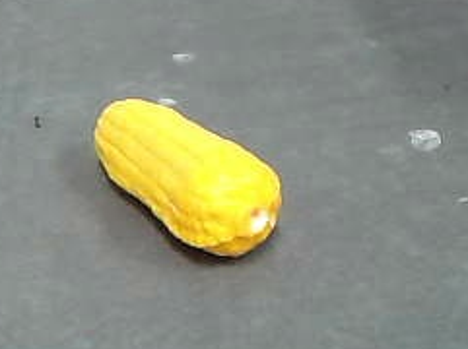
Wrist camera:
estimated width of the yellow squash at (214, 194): 0.046 m
